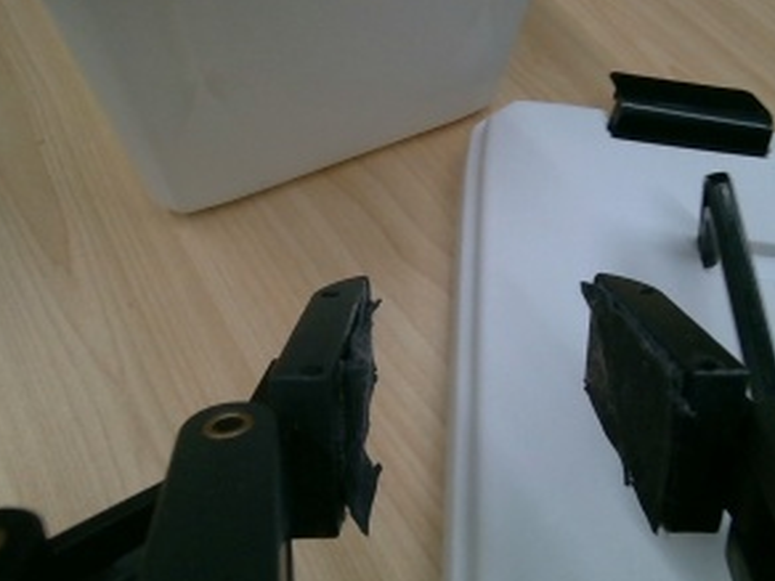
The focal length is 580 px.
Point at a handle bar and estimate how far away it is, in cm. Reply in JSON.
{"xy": [744, 287], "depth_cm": 18.7}
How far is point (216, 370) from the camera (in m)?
0.20
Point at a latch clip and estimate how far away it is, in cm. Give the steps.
Position in the image: (688, 112)
Edge pixels: (615, 105), (772, 127)
Span in the image = sqrt((772 - 615)**2 + (127 - 105)**2) = 159 px
Physical span ~ 6.7 cm
Depth = focal length * physical span / span in the image = 580 * 6.7 / 159 = 24.4 cm
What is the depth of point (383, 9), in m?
0.18
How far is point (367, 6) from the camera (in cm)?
17.8
